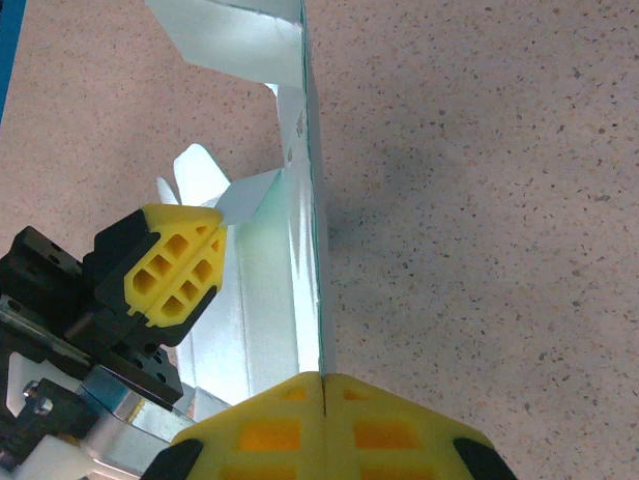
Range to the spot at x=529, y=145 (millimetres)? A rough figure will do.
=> 246
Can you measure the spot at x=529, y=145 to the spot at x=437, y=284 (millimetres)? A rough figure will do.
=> 103
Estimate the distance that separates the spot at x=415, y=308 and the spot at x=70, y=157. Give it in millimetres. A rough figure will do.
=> 440
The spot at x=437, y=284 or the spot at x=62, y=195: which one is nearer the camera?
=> spot at x=437, y=284
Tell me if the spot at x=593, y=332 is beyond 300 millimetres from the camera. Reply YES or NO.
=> NO.
